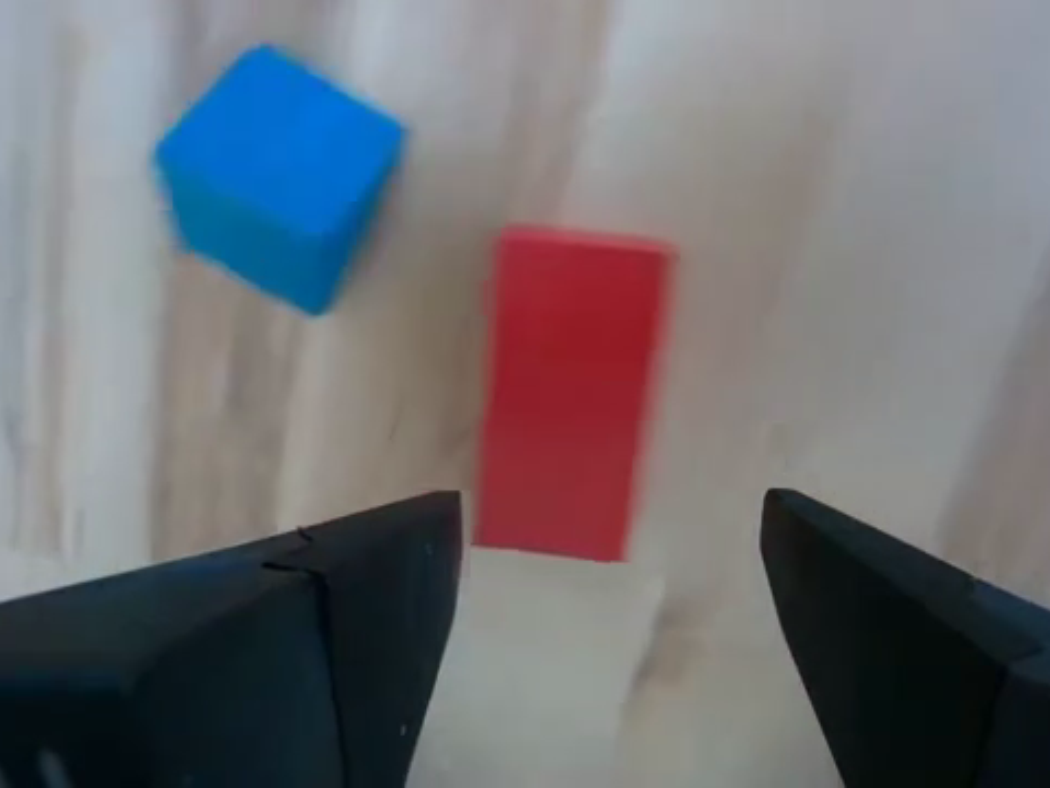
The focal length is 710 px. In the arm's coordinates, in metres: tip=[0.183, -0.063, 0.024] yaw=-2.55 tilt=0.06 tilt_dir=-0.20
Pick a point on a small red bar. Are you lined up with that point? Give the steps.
Small red bar: pixel (574, 395)
Spot straight below the gripper: (607, 468)
Offset right in the image ≈ -0.006 m
Offset up in the image ≈ 0.014 m
Image right, in the arm's axes = (cos(yaw), sin(yaw)) = (cos(-2.55), sin(-2.55)) = (-0.830, -0.558)
Image up, in the arm's axes = (-sin(yaw), cos(yaw)) = (0.558, -0.830)
Move = offset right * image right + offset up * image up = -0.006 * (-0.830, -0.558) + 0.014 * (0.558, -0.830) = (0.013, -0.008) m
Target = tip + move = (0.183, -0.063) + (0.013, -0.008) = (0.196, -0.071) m
Distance to move = sqrt(0.013^2 + (-0.008)^2) = 0.015 m
Lined up (within 0.02 m)? 0.015 < 0.02, so yes
